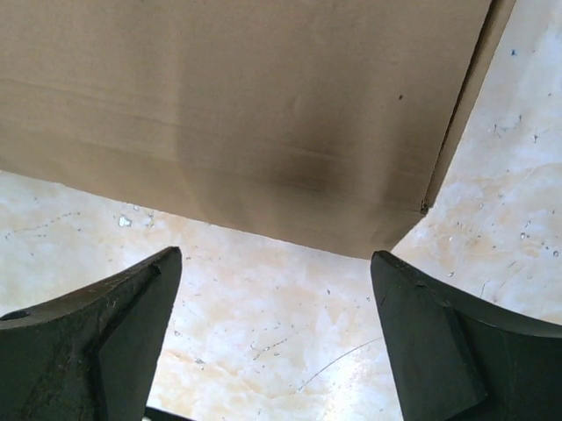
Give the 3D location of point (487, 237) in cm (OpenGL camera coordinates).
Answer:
(11.5, -1.3, -18.9)

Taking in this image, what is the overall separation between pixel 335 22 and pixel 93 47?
3.33 inches

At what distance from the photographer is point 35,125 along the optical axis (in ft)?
0.437

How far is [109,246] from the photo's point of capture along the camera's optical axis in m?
0.232

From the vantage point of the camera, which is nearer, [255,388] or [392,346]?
[392,346]

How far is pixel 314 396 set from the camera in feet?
0.819

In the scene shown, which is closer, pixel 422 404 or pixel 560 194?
pixel 422 404

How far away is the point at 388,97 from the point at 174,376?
25.4 cm

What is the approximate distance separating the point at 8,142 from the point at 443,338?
18.1 cm

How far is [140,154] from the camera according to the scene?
13.1 centimetres

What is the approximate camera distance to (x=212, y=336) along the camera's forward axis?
0.245 metres

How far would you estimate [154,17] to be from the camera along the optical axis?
4.53 inches

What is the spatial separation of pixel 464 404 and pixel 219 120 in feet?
0.357

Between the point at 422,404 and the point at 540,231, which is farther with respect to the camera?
the point at 540,231

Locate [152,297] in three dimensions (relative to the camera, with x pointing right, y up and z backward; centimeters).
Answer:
(-4.3, -2.9, -11.6)

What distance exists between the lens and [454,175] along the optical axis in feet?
0.593

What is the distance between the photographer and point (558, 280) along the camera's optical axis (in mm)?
192
